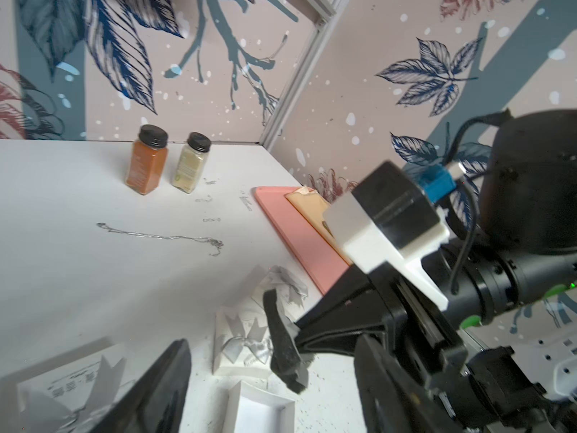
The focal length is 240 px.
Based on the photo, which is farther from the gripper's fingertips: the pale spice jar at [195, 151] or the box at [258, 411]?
the pale spice jar
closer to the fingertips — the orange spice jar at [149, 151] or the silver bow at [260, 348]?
the silver bow
